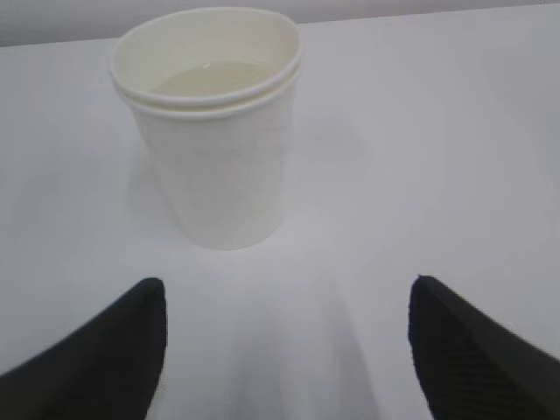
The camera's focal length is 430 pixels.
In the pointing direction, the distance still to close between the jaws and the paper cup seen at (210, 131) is 3.9 centimetres.
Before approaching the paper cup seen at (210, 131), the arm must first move 2.5 centimetres left and 4.2 centimetres up.
